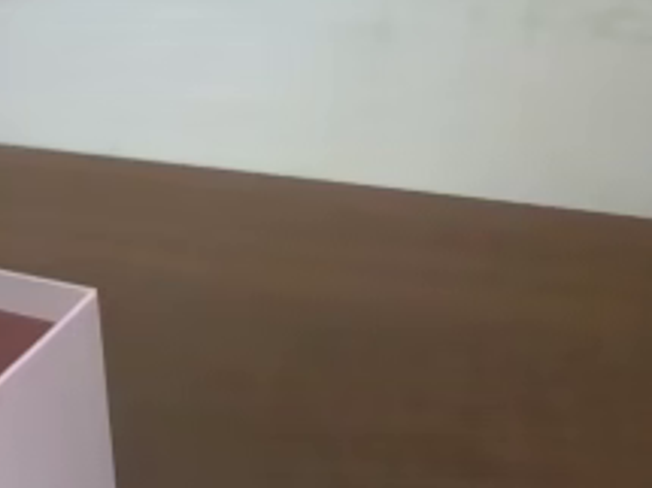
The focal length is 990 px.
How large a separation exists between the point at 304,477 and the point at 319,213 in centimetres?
24.4

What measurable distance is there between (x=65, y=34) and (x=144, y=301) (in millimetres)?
213

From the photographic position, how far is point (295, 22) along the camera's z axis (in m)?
0.59

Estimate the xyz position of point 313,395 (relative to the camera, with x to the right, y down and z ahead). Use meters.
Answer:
(-0.004, 0.066, 0.428)

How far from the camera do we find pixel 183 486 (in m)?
0.37

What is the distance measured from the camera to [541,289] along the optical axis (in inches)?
20.50

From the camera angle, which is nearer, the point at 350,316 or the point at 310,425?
the point at 310,425

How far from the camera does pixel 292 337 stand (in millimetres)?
471

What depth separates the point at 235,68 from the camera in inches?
24.24

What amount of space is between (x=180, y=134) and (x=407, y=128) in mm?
145

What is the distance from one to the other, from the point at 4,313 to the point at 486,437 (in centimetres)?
19.3

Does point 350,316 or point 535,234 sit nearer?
point 350,316

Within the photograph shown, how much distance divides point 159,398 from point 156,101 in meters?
0.26

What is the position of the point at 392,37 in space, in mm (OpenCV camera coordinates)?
(41, -121, 588)

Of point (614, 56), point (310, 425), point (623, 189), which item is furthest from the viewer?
point (623, 189)

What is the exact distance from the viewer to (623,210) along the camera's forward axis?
611mm

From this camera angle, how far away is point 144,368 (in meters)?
0.44

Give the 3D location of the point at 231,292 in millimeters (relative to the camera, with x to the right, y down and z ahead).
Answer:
(-46, 25, 509)

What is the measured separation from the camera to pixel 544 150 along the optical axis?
0.60 meters

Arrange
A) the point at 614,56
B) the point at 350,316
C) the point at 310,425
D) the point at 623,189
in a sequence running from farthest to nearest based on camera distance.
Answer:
the point at 623,189 > the point at 614,56 > the point at 350,316 > the point at 310,425

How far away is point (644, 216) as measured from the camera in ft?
2.00
